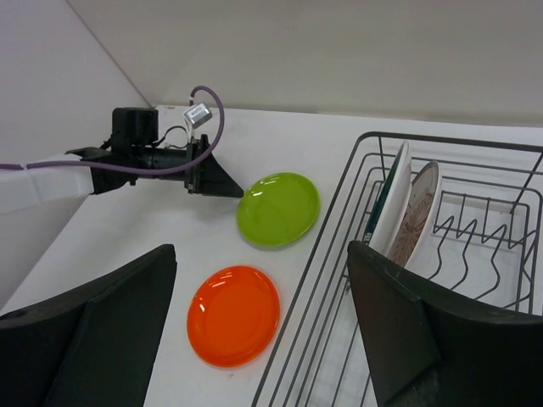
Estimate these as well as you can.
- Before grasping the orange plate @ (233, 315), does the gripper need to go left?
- Yes
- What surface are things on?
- A plain white tabletop
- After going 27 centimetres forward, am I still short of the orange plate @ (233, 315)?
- No
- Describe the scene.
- A robot arm with a dark gripper reaches in from the left over a white surface, near a round green plate and a round orange one. To the right is a metal wire dish rack with plates standing upright in it. Two dark gripper fingers show at the bottom of the view.
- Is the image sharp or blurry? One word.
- Sharp
